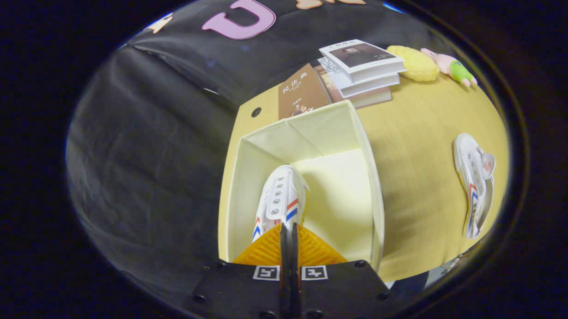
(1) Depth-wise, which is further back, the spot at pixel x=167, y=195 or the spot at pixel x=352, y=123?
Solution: The spot at pixel x=167, y=195.
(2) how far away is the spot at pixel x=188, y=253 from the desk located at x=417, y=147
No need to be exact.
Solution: 0.91 metres.
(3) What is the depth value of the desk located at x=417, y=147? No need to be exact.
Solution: 0.23 metres.
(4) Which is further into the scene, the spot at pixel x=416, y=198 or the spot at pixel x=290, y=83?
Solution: The spot at pixel x=290, y=83.
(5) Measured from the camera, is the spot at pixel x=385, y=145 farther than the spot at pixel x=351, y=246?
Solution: Yes.
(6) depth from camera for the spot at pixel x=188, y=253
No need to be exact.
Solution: 0.45 metres.
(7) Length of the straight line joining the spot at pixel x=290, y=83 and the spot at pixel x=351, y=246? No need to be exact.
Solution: 0.61 metres.
